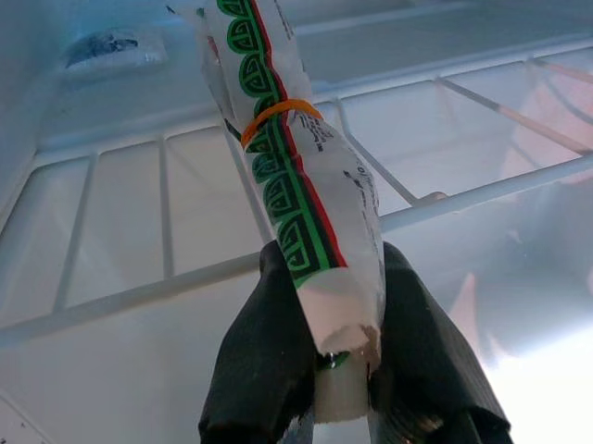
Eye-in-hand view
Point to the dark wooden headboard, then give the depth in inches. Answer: Dark wooden headboard not visible.
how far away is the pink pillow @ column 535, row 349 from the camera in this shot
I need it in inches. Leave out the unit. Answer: No pink pillow in view.
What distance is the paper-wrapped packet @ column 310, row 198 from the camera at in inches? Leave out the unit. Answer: 2.6
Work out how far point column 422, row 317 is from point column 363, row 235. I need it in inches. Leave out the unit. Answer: 0.7
